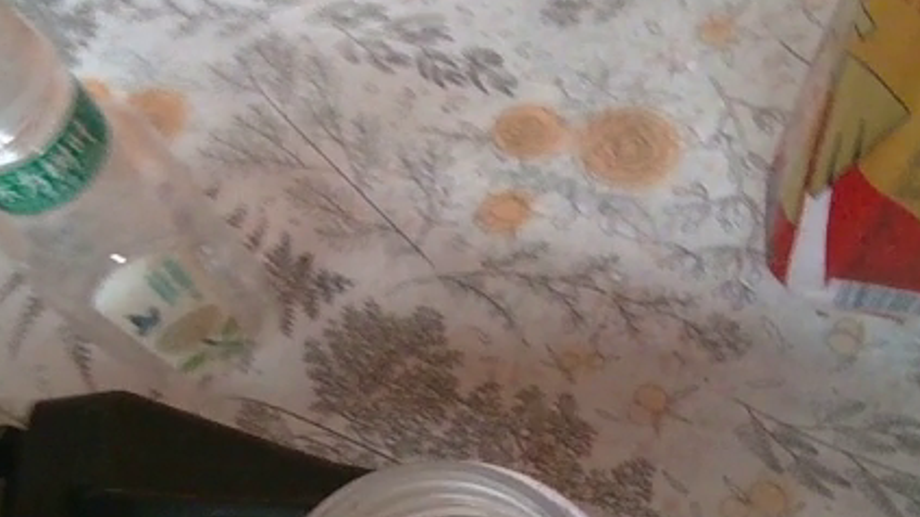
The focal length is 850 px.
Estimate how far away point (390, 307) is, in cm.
32.2
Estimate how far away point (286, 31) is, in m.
0.398
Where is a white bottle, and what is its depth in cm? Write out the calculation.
Location: (129, 255)
Endpoints: (15, 228), (138, 131)
Span in pixels = sqrt((138 - 15)^2 + (228 - 131)^2) = 157 px
Real span ≈ 4.3 cm
Distance = focal length * real span / span in pixels = 850 * 4.3 / 157 = 23.3 cm
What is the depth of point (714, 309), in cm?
29.5
